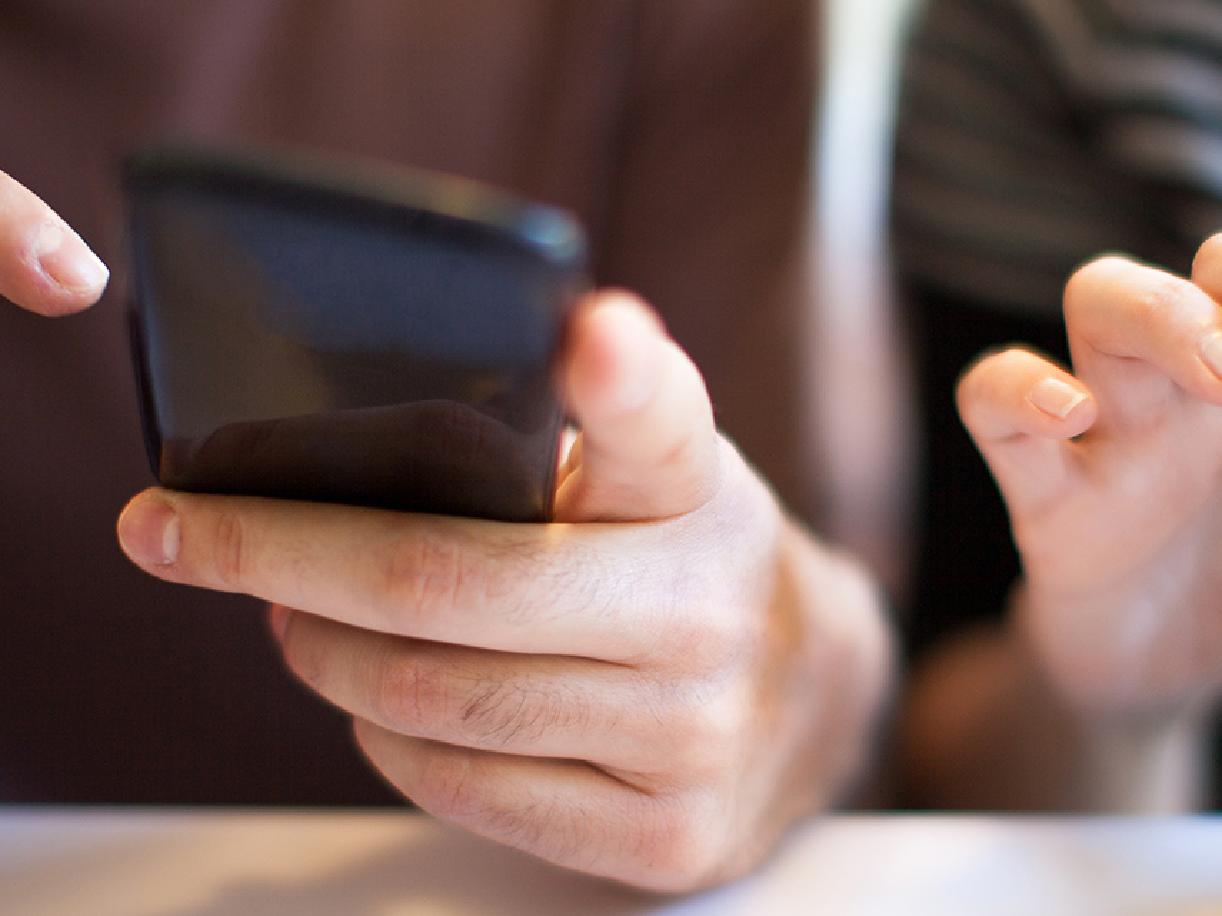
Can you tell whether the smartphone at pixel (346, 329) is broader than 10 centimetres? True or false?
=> False.
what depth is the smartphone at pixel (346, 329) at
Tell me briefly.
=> The distance between the lens and the smartphone at pixel (346, 329) is 22.7 centimetres.
